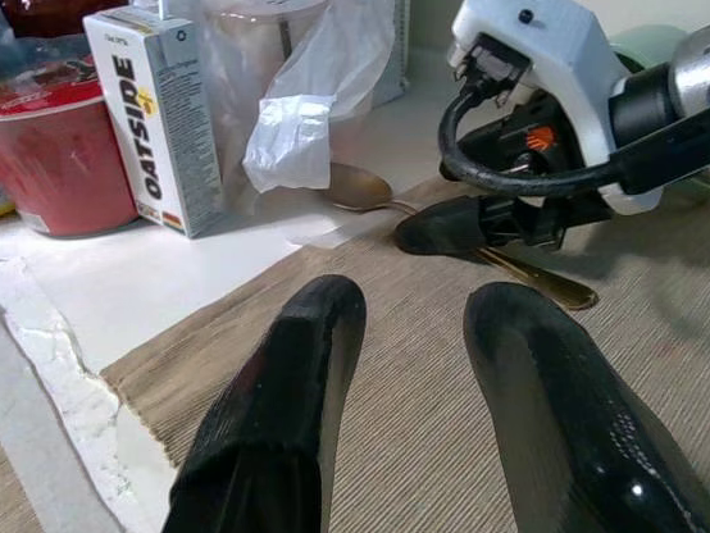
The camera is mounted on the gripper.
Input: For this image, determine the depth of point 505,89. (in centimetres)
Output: ~18.8cm.
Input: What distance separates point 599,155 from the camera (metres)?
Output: ~0.188m.
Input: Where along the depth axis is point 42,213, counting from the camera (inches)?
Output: ~12.3in.
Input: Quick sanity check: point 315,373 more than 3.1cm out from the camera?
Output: Yes.
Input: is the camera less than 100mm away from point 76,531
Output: No.
